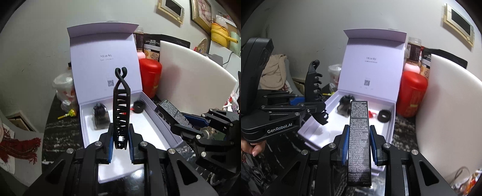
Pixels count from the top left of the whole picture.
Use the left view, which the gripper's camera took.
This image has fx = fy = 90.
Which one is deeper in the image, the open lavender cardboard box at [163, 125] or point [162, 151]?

the open lavender cardboard box at [163, 125]

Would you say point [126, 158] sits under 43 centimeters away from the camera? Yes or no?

yes

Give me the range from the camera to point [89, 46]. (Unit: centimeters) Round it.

24 centimeters

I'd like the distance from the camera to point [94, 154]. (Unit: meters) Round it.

0.07 meters

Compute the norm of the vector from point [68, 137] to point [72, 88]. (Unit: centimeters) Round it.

15 centimeters

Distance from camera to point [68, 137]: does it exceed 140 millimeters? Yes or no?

yes

